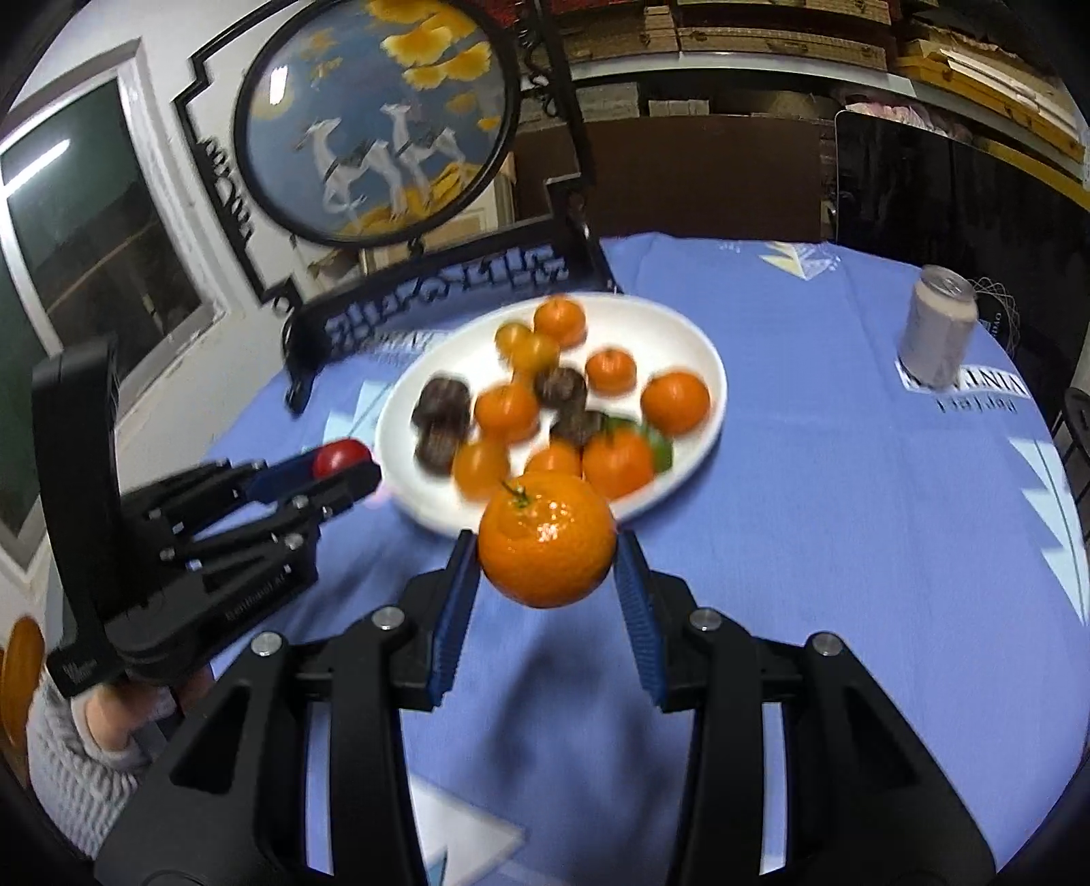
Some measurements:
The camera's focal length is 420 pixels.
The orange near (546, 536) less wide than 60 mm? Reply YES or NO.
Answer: YES
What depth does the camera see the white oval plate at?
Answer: 334 mm
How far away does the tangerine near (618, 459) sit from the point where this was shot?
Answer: 223 mm
